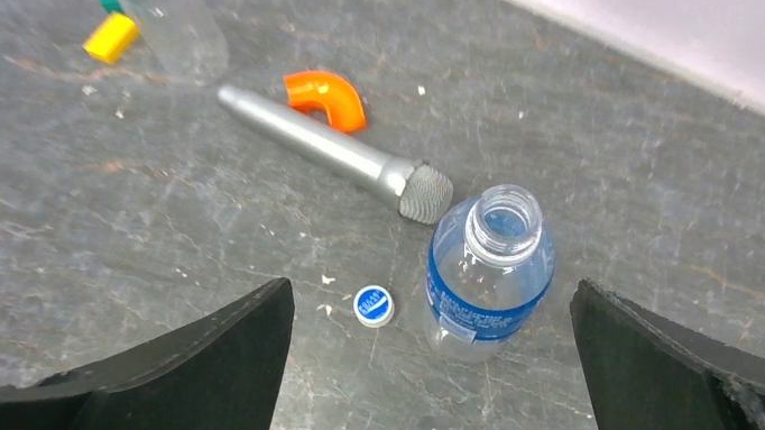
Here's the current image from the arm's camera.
> If a laser pointer held at the bottle at (490, 255) put its dot on the cap at (371, 300), in which direction across the image was it shining, right or left? Answer in JSON.
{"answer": "left"}
> Consider two statements: the cap at (371, 300) is to the right of the bottle at (490, 255), and the cap at (371, 300) is to the left of the bottle at (490, 255). Which statement holds, the second claim or the first claim? Answer in JSON.
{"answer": "the second claim"}
